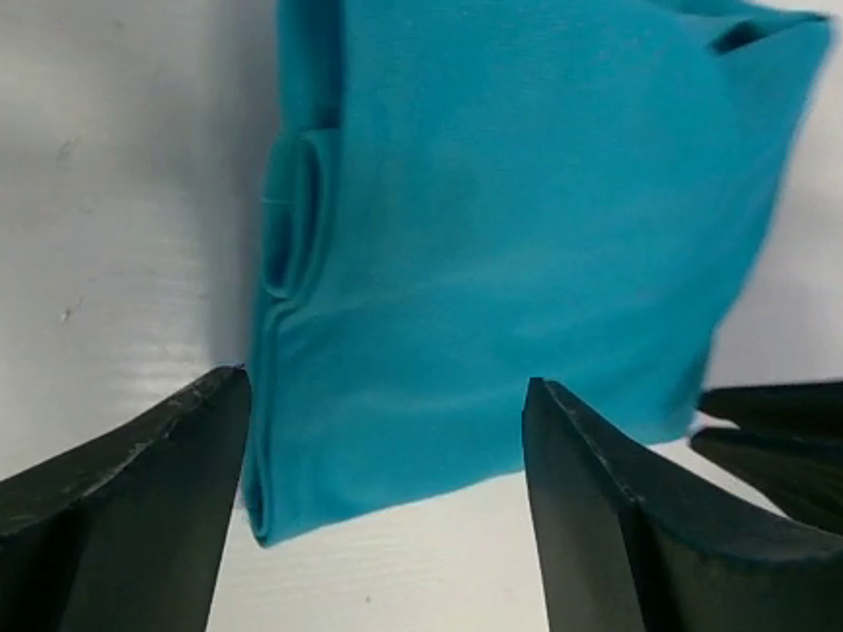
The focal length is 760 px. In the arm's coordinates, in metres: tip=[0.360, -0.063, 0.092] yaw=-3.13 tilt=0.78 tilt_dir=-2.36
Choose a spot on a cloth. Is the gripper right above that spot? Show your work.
Cloth: at (540, 123)
Spot straight below the gripper: (225, 278)
Error right in the image ≈ 0.065 m
Error up in the image ≈ 0.042 m
Image right, in the arm's axes = (cos(yaw), sin(yaw)) = (cos(-3.13), sin(-3.13)) = (-1.000, -0.012)
Image up, in the arm's axes = (-sin(yaw), cos(yaw)) = (0.012, -1.000)
Move = error right × image right + error up × image up = 0.065 × (-1.000, -0.012) + 0.042 × (0.012, -1.000) = (-0.064, -0.043) m
Target = tip + move = (0.360, -0.063) + (-0.064, -0.043) = (0.296, -0.106) m
Length of the move = √((-0.064)² + (-0.043)²) = 0.077 m
Lined up (within 0.02 m)? 0.077 ≥ 0.02, so no
